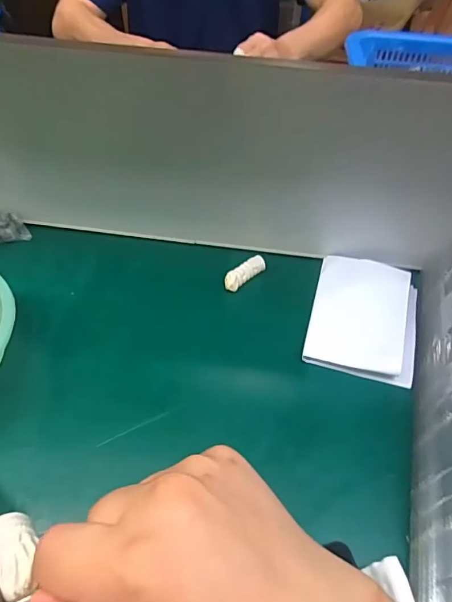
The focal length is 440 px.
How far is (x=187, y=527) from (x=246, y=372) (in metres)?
0.284

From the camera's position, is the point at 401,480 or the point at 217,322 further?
the point at 217,322

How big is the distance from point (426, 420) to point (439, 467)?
5.5cm

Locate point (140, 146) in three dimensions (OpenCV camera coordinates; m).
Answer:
(-0.112, -0.203, 0.572)

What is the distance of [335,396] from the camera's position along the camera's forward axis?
42.6cm

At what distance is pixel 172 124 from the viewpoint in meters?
0.567

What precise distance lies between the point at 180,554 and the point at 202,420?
0.258m

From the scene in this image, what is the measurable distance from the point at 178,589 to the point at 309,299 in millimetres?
379

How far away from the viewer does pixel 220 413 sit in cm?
40.9

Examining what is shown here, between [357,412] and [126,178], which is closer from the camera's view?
[357,412]

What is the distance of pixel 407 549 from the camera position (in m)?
0.336

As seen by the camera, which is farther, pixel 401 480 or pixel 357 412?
pixel 357 412

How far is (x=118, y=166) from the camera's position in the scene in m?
0.575

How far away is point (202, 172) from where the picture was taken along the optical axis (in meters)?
0.587

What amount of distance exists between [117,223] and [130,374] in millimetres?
241

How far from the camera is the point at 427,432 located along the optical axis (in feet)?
1.214

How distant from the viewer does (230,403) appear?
1.362 ft

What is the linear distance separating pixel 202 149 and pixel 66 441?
15.47 inches

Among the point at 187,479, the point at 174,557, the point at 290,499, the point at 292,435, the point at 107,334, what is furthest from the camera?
the point at 107,334

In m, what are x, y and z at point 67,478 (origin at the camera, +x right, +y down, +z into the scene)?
(-0.133, 0.148, 0.365)

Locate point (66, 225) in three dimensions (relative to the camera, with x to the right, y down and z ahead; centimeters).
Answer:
(-21.0, -10.0, 57.3)

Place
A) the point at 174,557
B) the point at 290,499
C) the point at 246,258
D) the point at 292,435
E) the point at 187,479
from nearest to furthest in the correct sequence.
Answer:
1. the point at 174,557
2. the point at 187,479
3. the point at 290,499
4. the point at 292,435
5. the point at 246,258

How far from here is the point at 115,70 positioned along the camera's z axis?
0.543 metres
